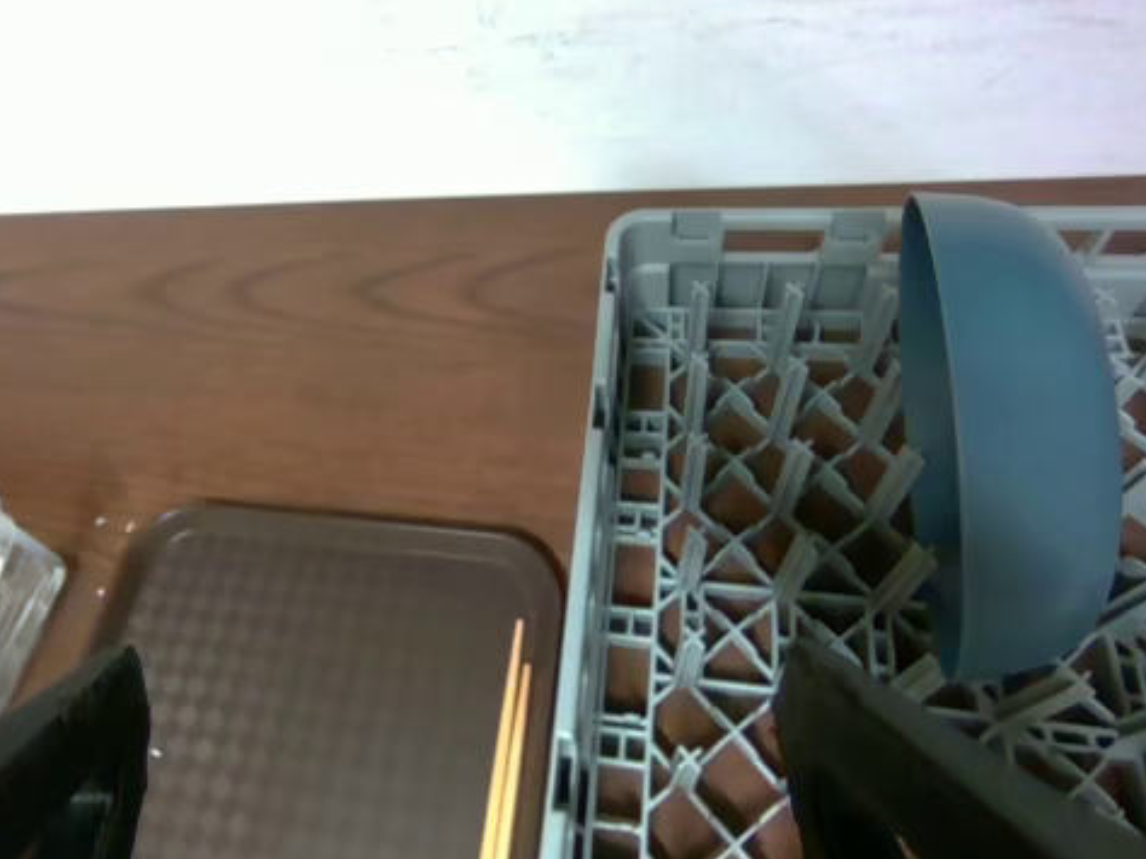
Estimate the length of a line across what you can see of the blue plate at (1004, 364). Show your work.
Physical span ≈ 16.3 cm
Opposite edges: (994, 203), (1031, 666)
Apparent span = sqrt((1031 - 994)^2 + (666 - 203)^2) = 464 px
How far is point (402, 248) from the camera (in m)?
0.66
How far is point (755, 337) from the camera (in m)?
0.54
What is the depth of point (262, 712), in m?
0.47
